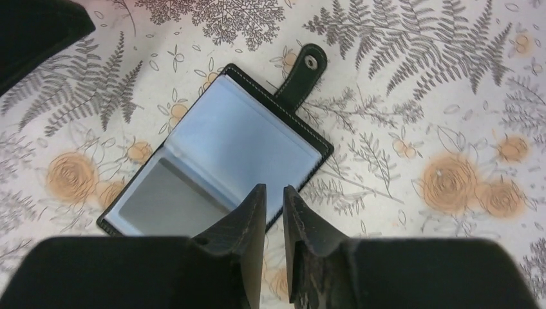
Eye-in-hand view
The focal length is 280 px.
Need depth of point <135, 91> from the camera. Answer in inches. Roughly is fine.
Depth: 8 in.
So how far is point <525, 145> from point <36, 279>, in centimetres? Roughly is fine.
Around 28 cm.
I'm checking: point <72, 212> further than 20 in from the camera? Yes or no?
no
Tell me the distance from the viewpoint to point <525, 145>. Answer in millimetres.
The camera is 210 mm from point <525, 145>.
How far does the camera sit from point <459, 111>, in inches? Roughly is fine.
It's 8 in away.
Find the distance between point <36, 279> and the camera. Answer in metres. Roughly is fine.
It's roughly 0.03 m from the lens.
